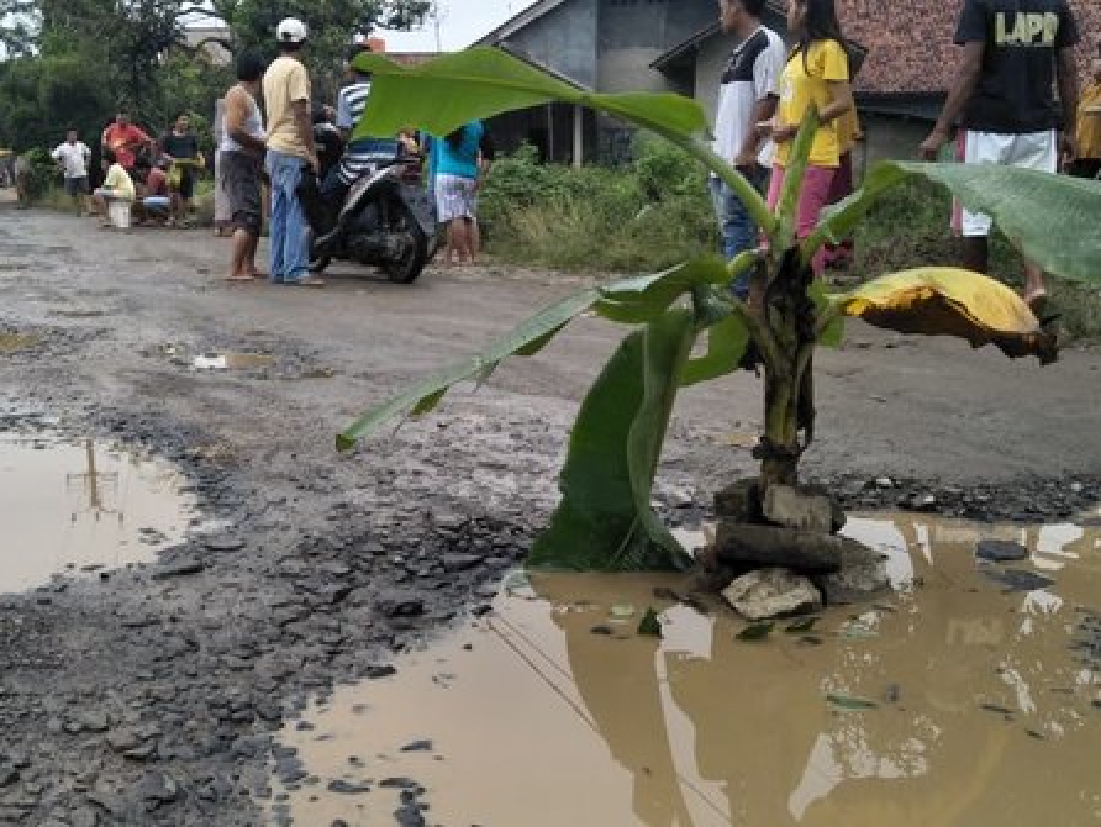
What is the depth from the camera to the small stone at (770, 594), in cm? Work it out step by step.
Opposite edges: (726, 601), (815, 585)
Real size across the line of sight ≈ 17.5 cm
Apparent size = sqrt((815 - 726)^2 + (601 - 585)^2) = 90 px
Focal length ≈ 1220 px
Distance = focal length * real size / apparent size = 1220 * 17.5 / 90 = 237.2 cm
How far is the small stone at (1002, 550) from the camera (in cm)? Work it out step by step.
Opposite edges: (975, 550), (1029, 550)
Real size across the line of sight ≈ 11.9 cm
Apparent size = 1029 - 975 = 54 px
Distance = focal length * real size / apparent size = 1220 * 11.9 / 54 = 268.9 cm
